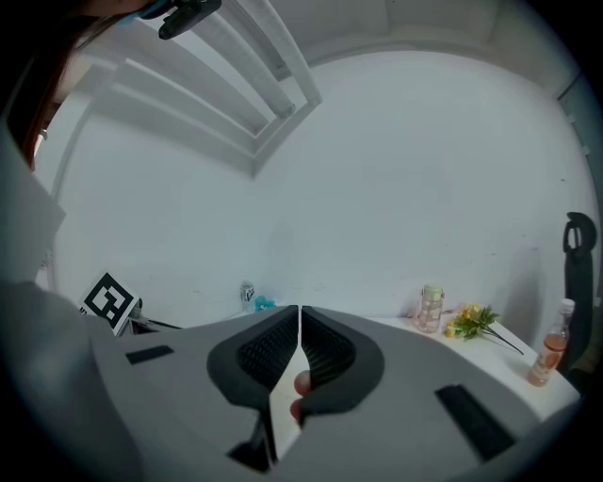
Query: The point at (317,227) from the point at (252,338), distance? (in inches)
Result: 25.8
Query: The point at (395,171) from the point at (371,136), distance? (in inches)
Result: 8.7
Query: The point at (213,244) from the point at (425,313), distance? (in inches)
Result: 36.4
Query: Depth check: which is nearer the camera, the point at (425,313) or the point at (371,136)?
Result: point at (425,313)
Query: is the camera less than 40 in away from the point at (317,227)
Result: yes
Query: If I'm looking through this camera, how far away is the point at (188,172)? (in inches)
Result: 20.0
